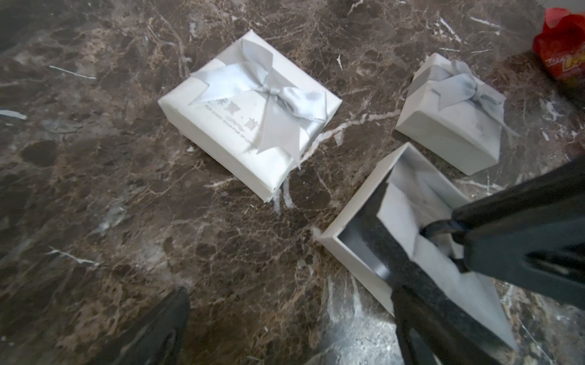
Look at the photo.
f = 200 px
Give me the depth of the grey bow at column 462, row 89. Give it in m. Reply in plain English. Estimated at 0.168 metres.
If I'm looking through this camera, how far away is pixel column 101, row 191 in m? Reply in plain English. It's about 0.118 metres away.
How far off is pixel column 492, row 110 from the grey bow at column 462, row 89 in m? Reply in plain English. I get 0.031 metres.
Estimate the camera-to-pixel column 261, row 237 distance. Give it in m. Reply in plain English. It's 0.128 metres away.
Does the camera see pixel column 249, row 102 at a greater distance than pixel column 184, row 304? Yes.
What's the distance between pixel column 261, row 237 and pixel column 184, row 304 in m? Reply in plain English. I'd say 0.050 metres.
